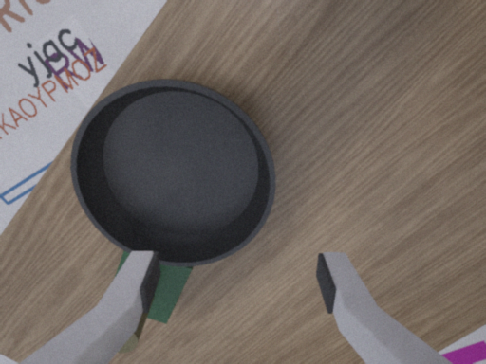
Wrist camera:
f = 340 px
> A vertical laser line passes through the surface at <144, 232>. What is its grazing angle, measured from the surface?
25°.
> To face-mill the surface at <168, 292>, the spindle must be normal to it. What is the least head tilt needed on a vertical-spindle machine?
0°.
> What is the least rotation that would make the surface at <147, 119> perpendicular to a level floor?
90°.
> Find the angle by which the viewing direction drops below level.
65°.
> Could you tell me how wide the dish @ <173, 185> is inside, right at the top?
12 cm.
